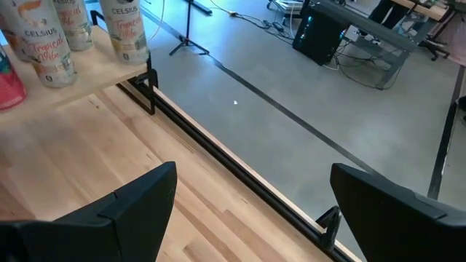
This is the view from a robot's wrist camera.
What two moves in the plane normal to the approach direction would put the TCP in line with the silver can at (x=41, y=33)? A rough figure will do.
left by 29 centimeters, then up by 7 centimeters

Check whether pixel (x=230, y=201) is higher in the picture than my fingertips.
no

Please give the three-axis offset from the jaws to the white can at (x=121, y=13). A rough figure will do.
left by 19 centimeters, then up by 10 centimeters, then forward by 30 centimeters

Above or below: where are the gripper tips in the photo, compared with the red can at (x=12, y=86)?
below

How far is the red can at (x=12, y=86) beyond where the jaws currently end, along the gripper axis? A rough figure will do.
approx. 24 centimeters

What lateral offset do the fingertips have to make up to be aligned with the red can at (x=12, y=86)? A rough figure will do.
left by 33 centimeters

